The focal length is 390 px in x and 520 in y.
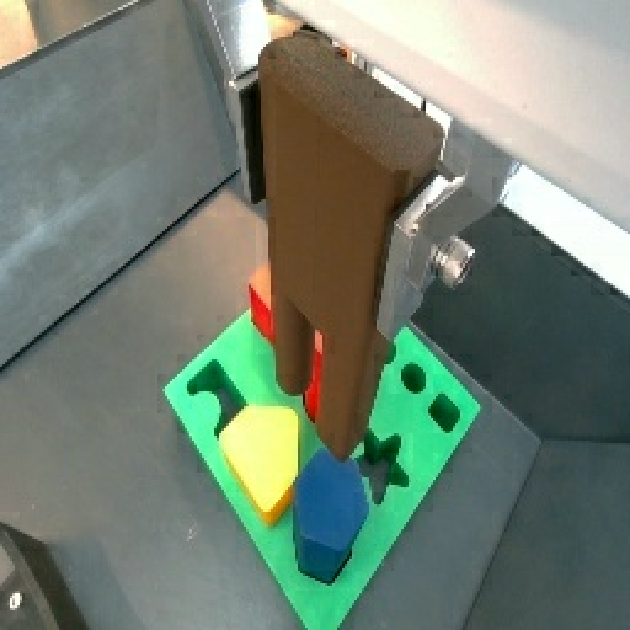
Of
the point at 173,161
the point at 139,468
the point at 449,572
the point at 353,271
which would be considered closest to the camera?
the point at 353,271

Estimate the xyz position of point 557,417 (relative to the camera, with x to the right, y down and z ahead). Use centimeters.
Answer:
(26.7, 8.2, 40.7)

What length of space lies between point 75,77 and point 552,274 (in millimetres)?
574

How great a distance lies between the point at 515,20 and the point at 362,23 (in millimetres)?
30

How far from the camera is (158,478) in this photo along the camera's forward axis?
1.307 feet

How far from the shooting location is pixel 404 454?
1.202 feet

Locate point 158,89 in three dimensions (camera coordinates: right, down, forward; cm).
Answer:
(-20.9, -23.7, 53.4)

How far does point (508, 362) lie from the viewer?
0.425 metres

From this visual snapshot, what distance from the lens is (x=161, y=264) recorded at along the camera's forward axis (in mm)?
518

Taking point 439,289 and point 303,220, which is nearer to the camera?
point 303,220

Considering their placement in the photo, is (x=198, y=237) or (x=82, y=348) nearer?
(x=82, y=348)

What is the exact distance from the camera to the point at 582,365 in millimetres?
375

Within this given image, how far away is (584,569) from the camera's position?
1.042ft

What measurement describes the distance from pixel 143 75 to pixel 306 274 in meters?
0.490

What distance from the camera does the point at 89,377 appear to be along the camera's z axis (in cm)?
44.3

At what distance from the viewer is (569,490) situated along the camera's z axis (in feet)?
1.208

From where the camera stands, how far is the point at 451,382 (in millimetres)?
400

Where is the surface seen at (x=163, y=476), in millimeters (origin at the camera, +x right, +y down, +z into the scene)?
(-150, 126, 399)

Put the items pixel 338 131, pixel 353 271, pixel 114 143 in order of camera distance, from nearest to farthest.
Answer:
pixel 338 131 < pixel 353 271 < pixel 114 143

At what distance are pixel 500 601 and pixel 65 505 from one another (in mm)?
422

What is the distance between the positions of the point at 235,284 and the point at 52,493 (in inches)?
10.35

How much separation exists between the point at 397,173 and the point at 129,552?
1.267 feet

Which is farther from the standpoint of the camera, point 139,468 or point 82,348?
point 82,348
